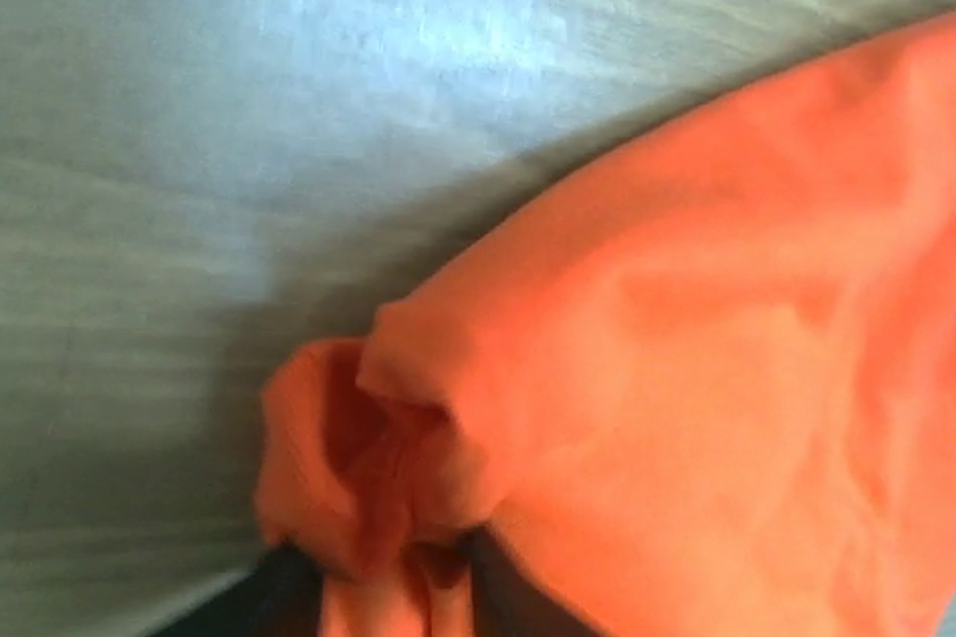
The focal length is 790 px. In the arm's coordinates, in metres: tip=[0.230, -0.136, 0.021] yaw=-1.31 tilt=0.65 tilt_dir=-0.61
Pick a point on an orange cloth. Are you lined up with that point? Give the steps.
Orange cloth: at (731, 386)
Where the gripper would land if lowered vertically: (391, 536)
Error right in the image ≈ 0.085 m
Error up in the image ≈ 0.013 m
Image right, in the arm's axes = (cos(yaw), sin(yaw)) = (cos(-1.31), sin(-1.31)) = (0.258, -0.966)
Image up, in the arm's axes = (-sin(yaw), cos(yaw)) = (0.966, 0.258)
Move = error right * image right + error up * image up = 0.085 * (0.258, -0.966) + 0.013 * (0.966, 0.258) = (0.034, -0.079) m
Target = tip + move = (0.230, -0.136) + (0.034, -0.079) = (0.264, -0.215) m
Length of the move = sqrt(0.034^2 + (-0.079)^2) = 0.086 m
Lined up (within 0.02 m)? 0.086 >= 0.02, so no
